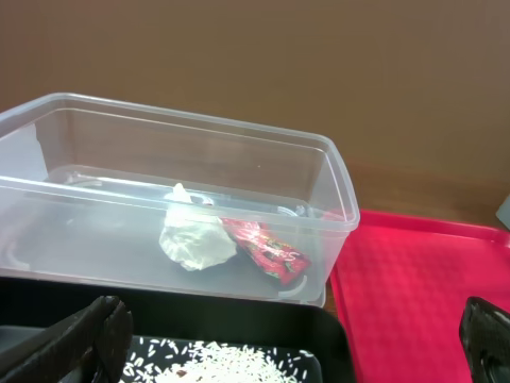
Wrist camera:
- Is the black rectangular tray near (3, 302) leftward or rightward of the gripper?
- left
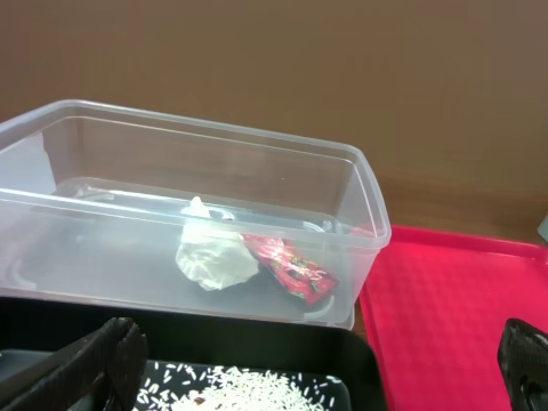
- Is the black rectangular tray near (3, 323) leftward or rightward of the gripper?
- left
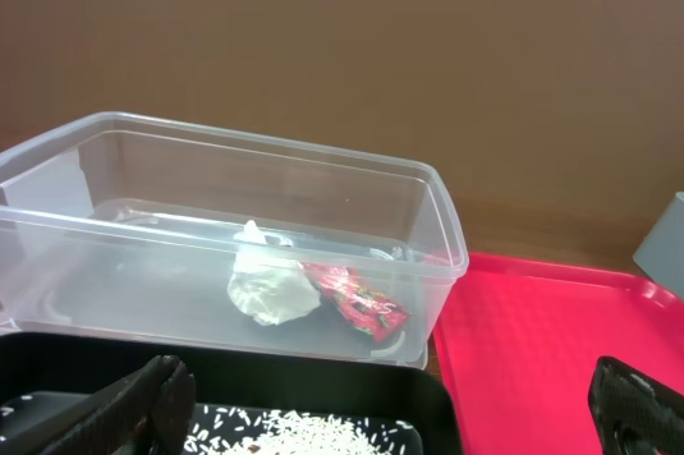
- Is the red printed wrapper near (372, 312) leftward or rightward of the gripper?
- left
